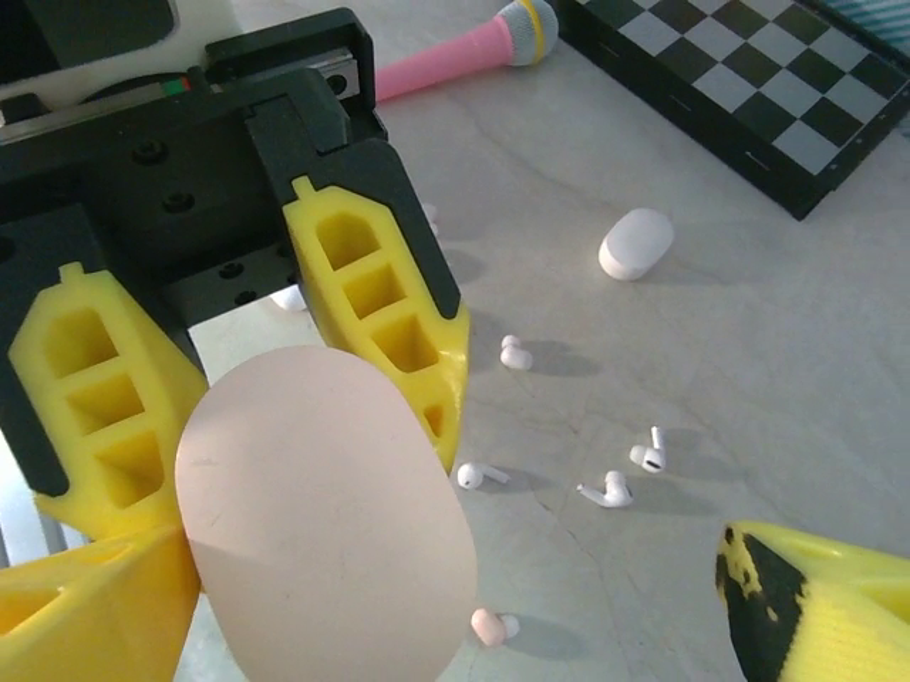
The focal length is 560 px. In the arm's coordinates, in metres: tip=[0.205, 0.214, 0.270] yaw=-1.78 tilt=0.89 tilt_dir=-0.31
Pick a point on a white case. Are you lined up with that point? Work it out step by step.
White case: pixel (636, 243)
Where the gripper would land if lowered vertically: (457, 553)
Error right in the image ~ 0.162 m
Error up in the image ~ 0.225 m
Image right, in the arm's axes = (cos(yaw), sin(yaw)) = (cos(-1.78), sin(-1.78)) = (-0.208, -0.978)
Image up, in the arm's axes = (-sin(yaw), cos(yaw)) = (0.978, -0.208)
Move = error right * image right + error up * image up = 0.162 * (-0.208, -0.978) + 0.225 * (0.978, -0.208) = (0.186, -0.205) m
Target = tip + move = (0.205, 0.214) + (0.186, -0.205) = (0.391, 0.009) m
Length of the move = sqrt(0.186**2 + (-0.205)**2) = 0.277 m
Lined up (within 0.02 m)? 0.277 >= 0.02, so no
